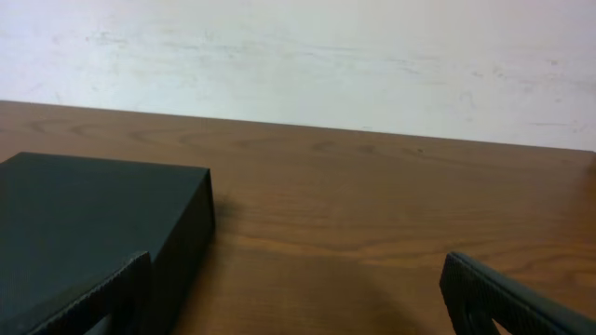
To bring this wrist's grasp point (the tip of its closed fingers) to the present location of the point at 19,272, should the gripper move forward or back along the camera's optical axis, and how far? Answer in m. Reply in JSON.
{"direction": "forward", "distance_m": 0.099}

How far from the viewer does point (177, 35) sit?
539 mm

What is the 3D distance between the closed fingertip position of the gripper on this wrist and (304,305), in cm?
20.2

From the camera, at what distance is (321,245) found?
339mm

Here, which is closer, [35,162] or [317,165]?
[35,162]

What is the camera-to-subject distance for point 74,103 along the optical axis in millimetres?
630

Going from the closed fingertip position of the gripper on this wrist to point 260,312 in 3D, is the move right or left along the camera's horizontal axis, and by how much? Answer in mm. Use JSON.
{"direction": "left", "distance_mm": 31}

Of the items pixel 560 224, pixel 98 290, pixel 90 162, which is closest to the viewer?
pixel 98 290

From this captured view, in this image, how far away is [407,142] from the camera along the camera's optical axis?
578 mm

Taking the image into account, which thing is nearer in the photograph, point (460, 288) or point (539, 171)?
point (460, 288)

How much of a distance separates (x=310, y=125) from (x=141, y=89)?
34.5 cm

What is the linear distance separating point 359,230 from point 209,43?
417mm

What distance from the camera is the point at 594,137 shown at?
56.9 centimetres

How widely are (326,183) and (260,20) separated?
0.301 m

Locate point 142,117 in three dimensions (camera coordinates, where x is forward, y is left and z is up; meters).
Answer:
(0.608, 0.310, 0.098)

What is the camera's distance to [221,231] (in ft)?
1.144

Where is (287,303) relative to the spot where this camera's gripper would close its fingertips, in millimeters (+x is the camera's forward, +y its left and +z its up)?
(180, 7, -91)

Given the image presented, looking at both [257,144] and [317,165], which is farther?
[257,144]

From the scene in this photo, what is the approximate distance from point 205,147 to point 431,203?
0.367 meters

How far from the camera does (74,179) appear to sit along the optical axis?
0.280 meters

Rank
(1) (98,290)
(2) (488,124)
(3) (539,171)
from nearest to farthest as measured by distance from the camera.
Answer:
(1) (98,290)
(3) (539,171)
(2) (488,124)

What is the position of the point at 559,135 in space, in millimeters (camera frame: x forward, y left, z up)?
(574, -506, 59)

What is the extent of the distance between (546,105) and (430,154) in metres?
0.232

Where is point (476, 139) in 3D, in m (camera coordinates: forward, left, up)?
(0.592, -0.357, 0.054)

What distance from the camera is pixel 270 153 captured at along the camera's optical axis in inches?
20.28

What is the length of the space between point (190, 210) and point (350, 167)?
0.955 ft

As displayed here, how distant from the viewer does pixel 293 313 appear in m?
0.267
